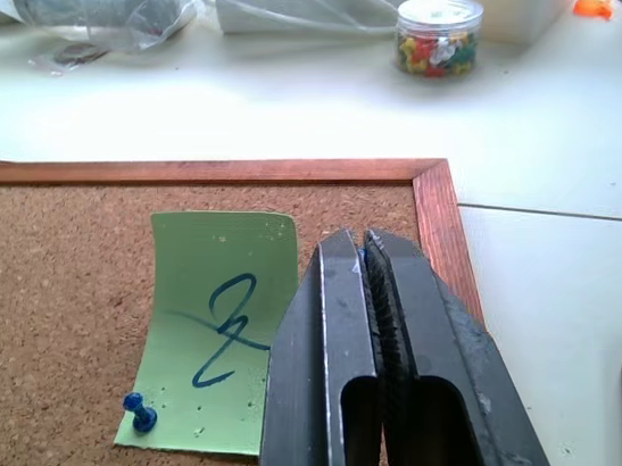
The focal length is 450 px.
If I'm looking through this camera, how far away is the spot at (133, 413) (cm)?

14

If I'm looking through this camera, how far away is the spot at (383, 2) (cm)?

36

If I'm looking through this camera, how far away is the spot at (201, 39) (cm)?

40

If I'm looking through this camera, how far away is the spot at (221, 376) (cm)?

15

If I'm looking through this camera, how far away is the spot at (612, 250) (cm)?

19

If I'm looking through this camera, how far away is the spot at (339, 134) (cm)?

26

